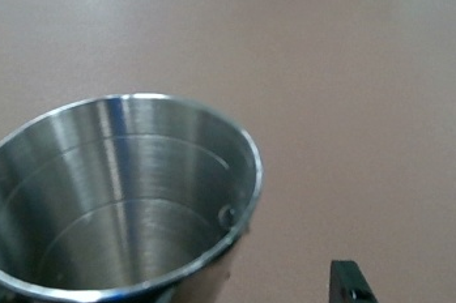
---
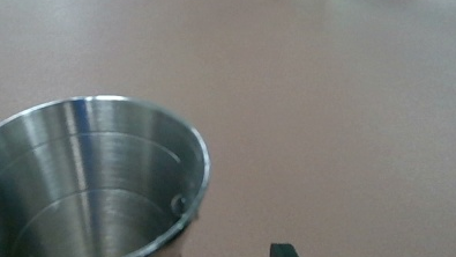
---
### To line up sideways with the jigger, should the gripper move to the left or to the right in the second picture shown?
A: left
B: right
A: left

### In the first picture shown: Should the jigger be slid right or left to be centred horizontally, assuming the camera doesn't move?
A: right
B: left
A: right

